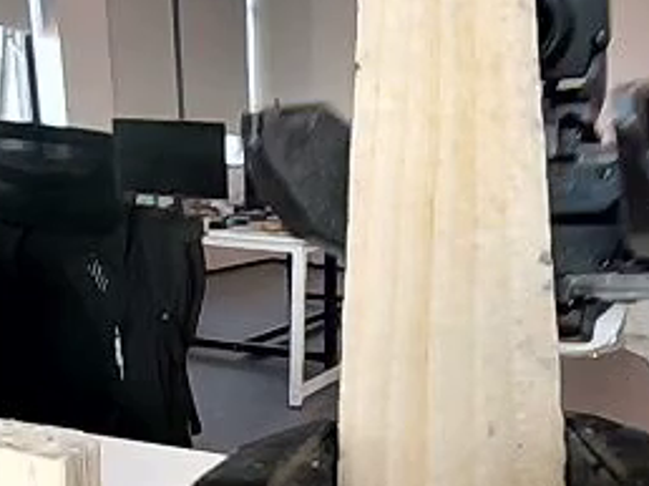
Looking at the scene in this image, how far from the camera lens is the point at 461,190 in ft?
0.345

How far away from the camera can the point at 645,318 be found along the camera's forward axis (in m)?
0.273

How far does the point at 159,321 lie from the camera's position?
3.715 ft

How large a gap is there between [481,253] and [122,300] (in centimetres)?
106.0

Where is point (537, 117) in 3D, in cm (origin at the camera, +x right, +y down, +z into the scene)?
(3.1, -1.8, 11.1)

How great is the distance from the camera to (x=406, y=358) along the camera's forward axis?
0.303 feet

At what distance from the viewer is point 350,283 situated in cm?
10.0

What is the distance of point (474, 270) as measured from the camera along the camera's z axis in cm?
9.8

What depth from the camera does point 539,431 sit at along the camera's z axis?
8.5 centimetres

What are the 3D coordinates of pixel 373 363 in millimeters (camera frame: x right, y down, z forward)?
(6, 15, 93)

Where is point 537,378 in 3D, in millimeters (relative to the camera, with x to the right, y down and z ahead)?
(26, 16, 89)

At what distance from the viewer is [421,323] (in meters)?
0.095

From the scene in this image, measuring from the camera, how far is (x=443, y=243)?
0.101 m
